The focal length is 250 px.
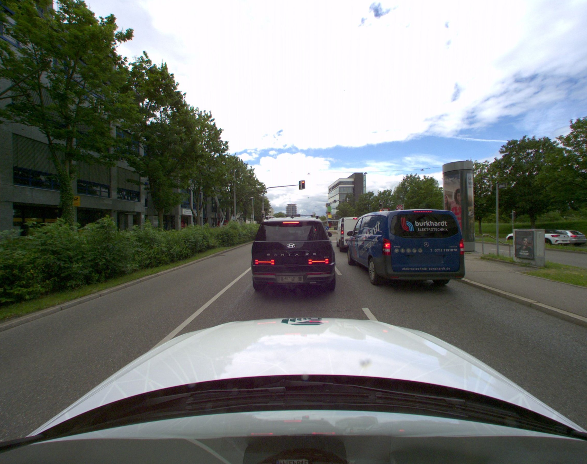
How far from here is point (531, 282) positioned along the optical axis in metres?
5.81

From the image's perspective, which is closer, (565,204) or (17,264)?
(17,264)

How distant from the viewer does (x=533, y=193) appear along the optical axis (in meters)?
29.9

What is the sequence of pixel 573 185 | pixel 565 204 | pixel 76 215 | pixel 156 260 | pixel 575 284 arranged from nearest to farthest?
1. pixel 575 284
2. pixel 156 260
3. pixel 76 215
4. pixel 573 185
5. pixel 565 204

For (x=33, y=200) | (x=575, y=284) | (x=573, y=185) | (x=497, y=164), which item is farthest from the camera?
(x=497, y=164)

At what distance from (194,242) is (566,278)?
13.5 metres

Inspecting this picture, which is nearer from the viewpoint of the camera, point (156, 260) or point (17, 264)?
point (17, 264)

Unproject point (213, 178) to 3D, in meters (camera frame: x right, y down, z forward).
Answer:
(-8.63, -5.75, 27.10)

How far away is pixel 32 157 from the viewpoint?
580 inches

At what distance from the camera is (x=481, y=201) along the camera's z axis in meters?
31.6

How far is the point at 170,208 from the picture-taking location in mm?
20216

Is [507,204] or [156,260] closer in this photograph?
[156,260]

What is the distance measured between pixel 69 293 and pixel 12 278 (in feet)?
3.61

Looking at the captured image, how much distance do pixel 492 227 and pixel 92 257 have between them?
49909 millimetres

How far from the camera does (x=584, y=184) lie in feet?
74.0

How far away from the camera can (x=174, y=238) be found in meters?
11.0

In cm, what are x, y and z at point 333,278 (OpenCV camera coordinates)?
(88, 99, 542)

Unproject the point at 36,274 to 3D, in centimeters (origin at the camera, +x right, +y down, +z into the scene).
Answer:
(-548, 88, 547)

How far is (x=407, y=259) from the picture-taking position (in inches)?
216

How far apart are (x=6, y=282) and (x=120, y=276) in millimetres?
2985

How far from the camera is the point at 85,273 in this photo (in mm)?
6394

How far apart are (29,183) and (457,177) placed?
24.0 meters

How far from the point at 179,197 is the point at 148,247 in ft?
37.9
